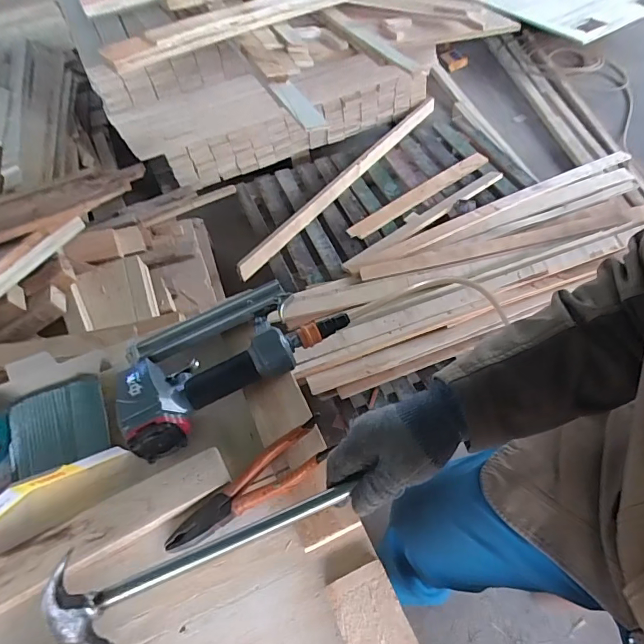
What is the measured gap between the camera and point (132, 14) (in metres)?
1.387

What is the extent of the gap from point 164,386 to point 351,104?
1.492 metres

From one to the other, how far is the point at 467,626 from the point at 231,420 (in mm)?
696

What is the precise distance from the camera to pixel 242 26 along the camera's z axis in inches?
46.68

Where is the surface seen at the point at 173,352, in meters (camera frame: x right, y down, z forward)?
(-0.178, 0.042, 0.559)

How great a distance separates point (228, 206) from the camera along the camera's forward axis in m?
1.523

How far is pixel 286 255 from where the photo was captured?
1.383 meters

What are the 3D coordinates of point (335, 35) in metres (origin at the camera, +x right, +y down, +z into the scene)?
(0.047, -0.767, 1.318)

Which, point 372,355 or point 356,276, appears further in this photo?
point 356,276

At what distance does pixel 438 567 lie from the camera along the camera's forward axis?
0.525m

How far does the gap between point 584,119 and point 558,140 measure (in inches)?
8.74

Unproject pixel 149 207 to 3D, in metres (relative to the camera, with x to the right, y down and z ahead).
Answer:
(-0.488, -0.315, 1.388)

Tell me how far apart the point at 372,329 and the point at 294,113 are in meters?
0.485

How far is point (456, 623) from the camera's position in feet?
2.598

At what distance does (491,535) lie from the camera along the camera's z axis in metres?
0.474

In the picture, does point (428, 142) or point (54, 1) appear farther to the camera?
point (54, 1)

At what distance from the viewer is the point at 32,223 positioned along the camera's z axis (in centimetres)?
91.0

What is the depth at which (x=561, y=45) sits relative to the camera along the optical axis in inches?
91.48

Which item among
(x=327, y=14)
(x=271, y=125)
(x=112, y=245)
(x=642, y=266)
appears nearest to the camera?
(x=642, y=266)

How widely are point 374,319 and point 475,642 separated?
743 millimetres

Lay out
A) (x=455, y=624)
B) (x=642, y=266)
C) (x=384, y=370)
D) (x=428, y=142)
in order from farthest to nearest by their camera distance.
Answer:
(x=428, y=142)
(x=384, y=370)
(x=455, y=624)
(x=642, y=266)

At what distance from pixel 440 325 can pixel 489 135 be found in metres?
1.060

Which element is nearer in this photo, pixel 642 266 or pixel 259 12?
pixel 642 266
